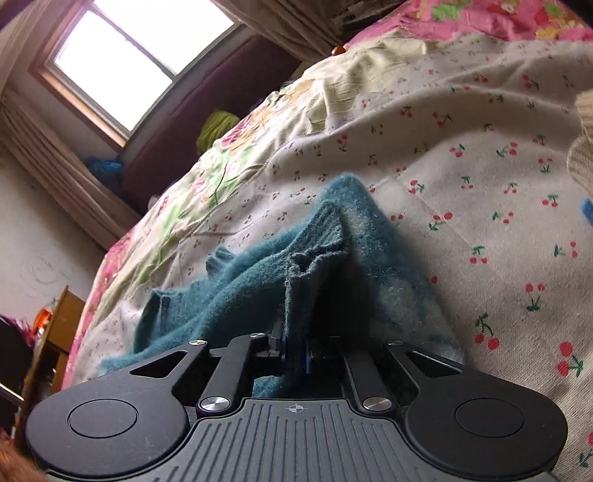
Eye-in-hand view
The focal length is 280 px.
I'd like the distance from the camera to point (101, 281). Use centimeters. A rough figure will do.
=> It's about 97 cm away.
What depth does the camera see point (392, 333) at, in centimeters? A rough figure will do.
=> Maybe 11 cm.
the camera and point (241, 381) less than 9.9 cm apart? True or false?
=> True.
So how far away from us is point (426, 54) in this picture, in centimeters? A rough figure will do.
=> Point (426, 54) sits about 28 cm away.
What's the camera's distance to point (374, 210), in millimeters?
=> I'd say 147 mm.
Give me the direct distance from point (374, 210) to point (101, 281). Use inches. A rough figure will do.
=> I'd say 48 in.
